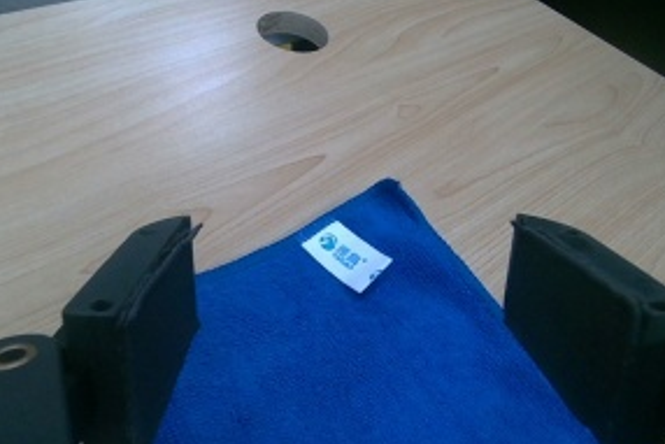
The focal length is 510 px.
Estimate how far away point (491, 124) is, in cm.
31.7
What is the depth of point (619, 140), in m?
0.333
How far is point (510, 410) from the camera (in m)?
0.196
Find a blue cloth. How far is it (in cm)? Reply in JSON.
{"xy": [370, 394], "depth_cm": 18.8}
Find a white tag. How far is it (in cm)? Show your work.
Position in the image: (340, 249)
Edge pixels: (316, 233), (376, 277)
Apparent size = √((376 - 316)² + (277 - 233)²) = 74 px
Physical size ≈ 3.3 cm
Depth = focal length × physical size / apparent size = 510 × 3.3 / 74 = 22.7 cm
